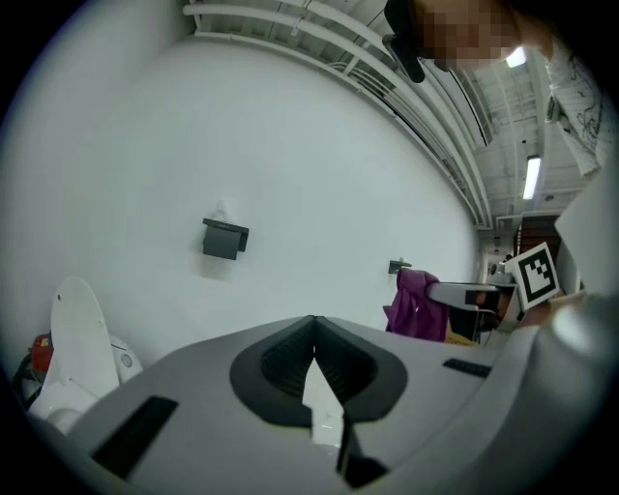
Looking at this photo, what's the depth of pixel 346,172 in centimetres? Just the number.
83.3

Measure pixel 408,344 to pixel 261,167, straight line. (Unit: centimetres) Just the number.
77.1

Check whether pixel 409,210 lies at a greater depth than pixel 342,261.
yes

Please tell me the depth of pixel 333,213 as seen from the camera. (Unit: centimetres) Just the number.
79.1

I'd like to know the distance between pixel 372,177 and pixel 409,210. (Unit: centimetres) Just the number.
50.2

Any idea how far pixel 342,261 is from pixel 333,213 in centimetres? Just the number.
27.9

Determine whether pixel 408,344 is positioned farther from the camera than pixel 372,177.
no

